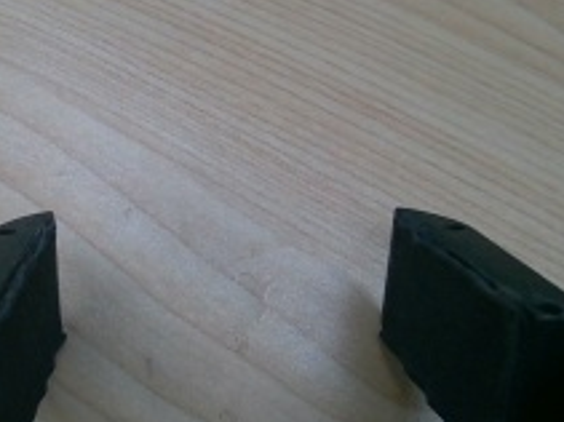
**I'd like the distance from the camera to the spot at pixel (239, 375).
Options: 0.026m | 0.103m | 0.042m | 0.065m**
0.103m

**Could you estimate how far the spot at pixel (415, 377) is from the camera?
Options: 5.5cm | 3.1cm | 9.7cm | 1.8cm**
9.7cm

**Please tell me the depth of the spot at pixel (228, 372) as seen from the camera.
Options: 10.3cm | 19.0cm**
10.3cm

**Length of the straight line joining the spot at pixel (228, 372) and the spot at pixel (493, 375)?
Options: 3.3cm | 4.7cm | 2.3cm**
4.7cm

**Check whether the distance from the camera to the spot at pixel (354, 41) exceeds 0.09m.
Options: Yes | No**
Yes

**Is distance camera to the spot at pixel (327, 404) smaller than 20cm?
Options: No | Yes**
Yes

